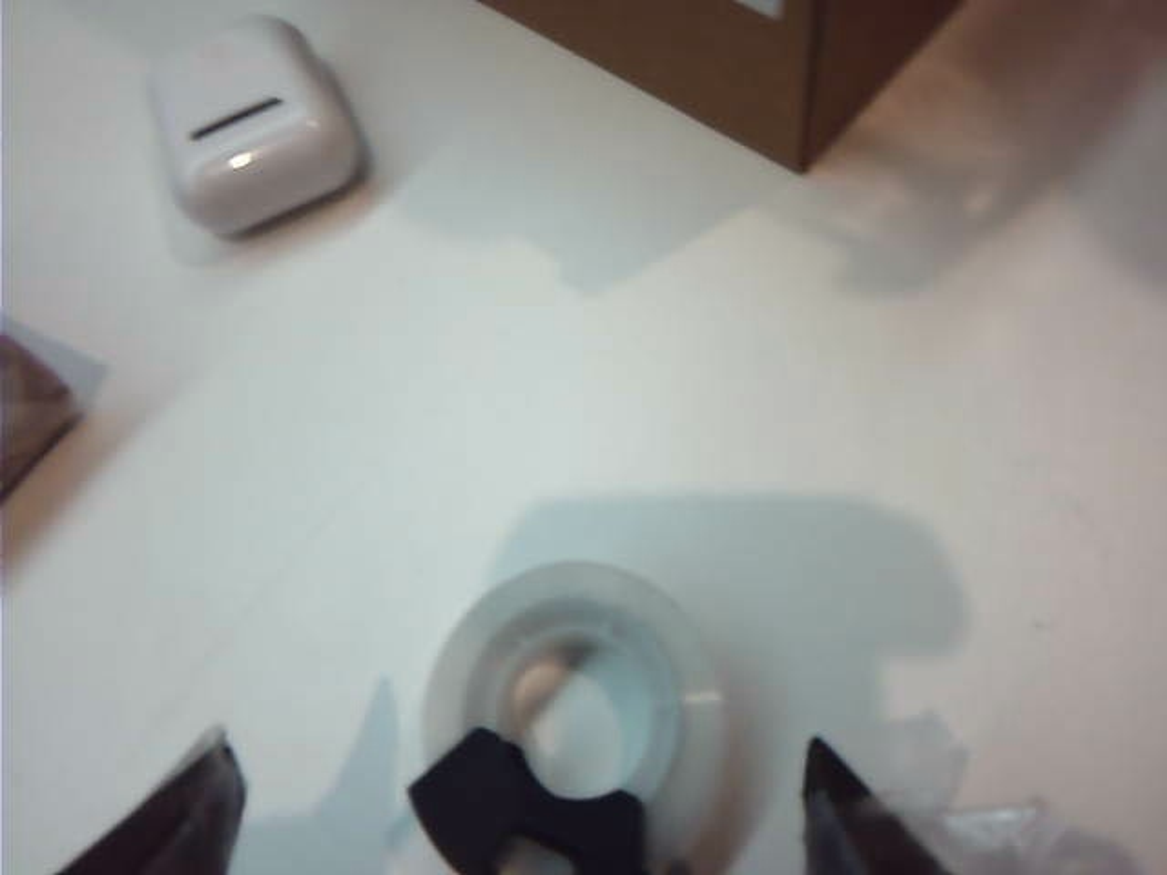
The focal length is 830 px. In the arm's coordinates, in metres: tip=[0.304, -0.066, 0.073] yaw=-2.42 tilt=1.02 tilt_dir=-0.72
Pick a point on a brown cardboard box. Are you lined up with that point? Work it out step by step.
Brown cardboard box: pixel (779, 82)
Spot straight below the gripper: (585, 805)
Offset right in the image ≈ 0.041 m
Offset up in the image ≈ 0.139 m
Image right, in the arm's axes = (cos(yaw), sin(yaw)) = (cos(-2.42), sin(-2.42)) = (-0.751, -0.661)
Image up, in the arm's axes = (-sin(yaw), cos(yaw)) = (0.661, -0.751)
Move = offset right × image right + offset up × image up = 0.041 × (-0.751, -0.661) + 0.139 × (0.661, -0.751) = (0.061, -0.131) m
Target = tip + move = (0.304, -0.066) + (0.061, -0.131) = (0.365, -0.197) m
Distance to move = √(0.061² + (-0.131)²) = 0.145 m
Lined up (within 0.02 m)? 0.145 ≥ 0.02, so no
